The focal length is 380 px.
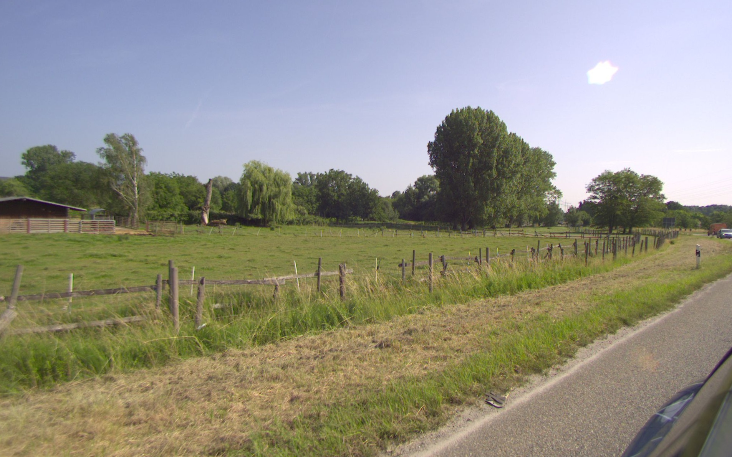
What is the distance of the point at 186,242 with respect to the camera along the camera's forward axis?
41.3 metres

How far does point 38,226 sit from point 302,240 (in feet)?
93.4

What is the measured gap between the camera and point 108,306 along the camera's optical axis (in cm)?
1150

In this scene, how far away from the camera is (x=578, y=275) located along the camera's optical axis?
1577cm

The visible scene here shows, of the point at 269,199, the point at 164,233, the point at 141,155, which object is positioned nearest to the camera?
the point at 164,233

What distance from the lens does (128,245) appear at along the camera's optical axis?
35.2 metres

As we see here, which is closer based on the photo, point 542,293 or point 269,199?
point 542,293

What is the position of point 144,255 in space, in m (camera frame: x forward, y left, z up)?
(28.36, 16.61, -1.93)

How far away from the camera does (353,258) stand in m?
30.7

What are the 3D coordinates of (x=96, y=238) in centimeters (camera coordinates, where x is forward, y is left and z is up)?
(3859, 2756, -101)

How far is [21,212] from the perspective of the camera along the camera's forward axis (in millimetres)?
43659

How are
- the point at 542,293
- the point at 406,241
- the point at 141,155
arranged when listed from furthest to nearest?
the point at 141,155 > the point at 406,241 > the point at 542,293

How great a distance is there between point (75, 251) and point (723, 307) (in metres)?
35.5

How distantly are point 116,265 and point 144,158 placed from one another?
45963 mm

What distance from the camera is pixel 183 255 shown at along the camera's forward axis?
29.5 m

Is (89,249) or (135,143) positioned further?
(135,143)

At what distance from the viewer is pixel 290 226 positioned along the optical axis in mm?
78395

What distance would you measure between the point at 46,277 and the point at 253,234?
3722cm

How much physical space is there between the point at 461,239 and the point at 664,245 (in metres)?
30.9

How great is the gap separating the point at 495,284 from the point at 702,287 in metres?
4.98

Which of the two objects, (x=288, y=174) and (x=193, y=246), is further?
(x=288, y=174)

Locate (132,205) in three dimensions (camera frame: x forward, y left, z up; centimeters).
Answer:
(5746, 3554, 337)

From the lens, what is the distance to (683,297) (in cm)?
816
